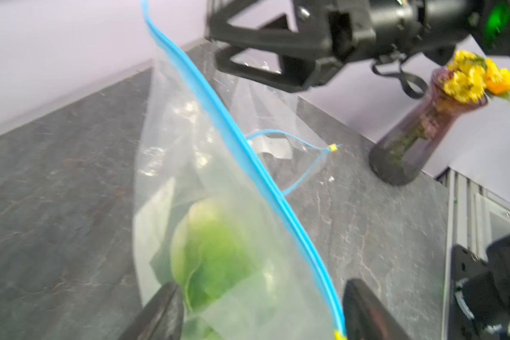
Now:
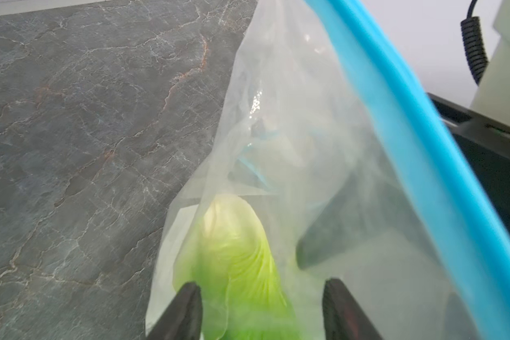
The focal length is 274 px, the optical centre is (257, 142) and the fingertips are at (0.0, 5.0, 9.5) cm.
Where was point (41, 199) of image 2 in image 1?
[76, 232]
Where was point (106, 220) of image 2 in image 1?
[123, 238]
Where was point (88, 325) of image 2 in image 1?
[119, 311]
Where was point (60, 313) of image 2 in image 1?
[99, 306]
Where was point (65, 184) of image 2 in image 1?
[91, 219]
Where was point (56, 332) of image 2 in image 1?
[97, 318]
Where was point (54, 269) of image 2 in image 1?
[90, 277]
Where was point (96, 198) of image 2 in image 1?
[114, 225]
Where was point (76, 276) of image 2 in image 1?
[107, 279]
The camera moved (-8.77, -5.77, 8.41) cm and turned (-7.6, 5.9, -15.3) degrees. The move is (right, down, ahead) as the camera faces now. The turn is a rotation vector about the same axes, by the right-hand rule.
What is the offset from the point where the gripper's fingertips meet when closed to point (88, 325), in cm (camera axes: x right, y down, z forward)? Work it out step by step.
Match in image 1: (119, 311)
Lens distortion: small
Without the rotation = (119, 311) rotated by (7.6, -5.9, 15.3) degrees = (56, 229)
Shift in y = 229 - 325 = -96 px
Pixels from centre = 229 - 142 = 87 px
Depth = (focal length * move down - pixels from centre * move ahead) / shift = (274 * (-5.77) - 87 * 8.41) / (-96) = (-1580.98 - 731.67) / (-96) = -2312.65 / (-96) = 24.1 cm
Right of the camera: about -15.0 cm
Down from the camera: about 15.2 cm
Offset = (right, down, depth) - fingertips = (-15.0, 15.2, 24.1) - (0.0, 5.0, 9.5) = (-15.0, 10.2, 14.6) cm
Between the fingers? no
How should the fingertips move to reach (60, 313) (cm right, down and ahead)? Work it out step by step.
Match in image 1: (99, 306)
Lens distortion: small
Without the rotation = (99, 306) rotated by (7.6, -5.9, 15.3) degrees = (36, 220)
Shift in y = 220 - 313 = -93 px
Pixels from centre = 220 - 142 = 78 px
Depth = (focal length * move down - pixels from centre * move ahead) / shift = (274 * (-5.77) - 78 * 8.41) / (-93) = (-1580.98 - 655.98) / (-93) = -2236.96 / (-93) = 24.1 cm
Right of the camera: about -17.4 cm
Down from the camera: about 14.2 cm
Offset = (right, down, depth) - fingertips = (-17.4, 14.2, 24.1) - (0.0, 5.0, 9.5) = (-17.4, 9.2, 14.6) cm
Between the fingers? no
